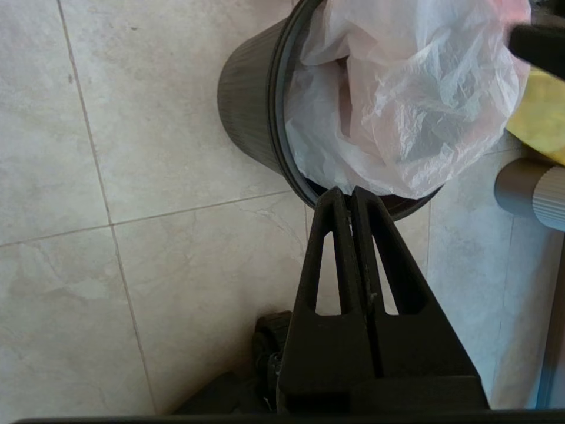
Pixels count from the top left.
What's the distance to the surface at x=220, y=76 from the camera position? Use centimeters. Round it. 57
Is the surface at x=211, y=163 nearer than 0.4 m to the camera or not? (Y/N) N
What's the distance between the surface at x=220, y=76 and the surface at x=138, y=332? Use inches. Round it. 16
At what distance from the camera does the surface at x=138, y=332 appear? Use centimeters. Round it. 61
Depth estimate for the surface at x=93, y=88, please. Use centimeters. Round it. 51
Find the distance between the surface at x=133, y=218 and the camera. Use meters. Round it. 0.57
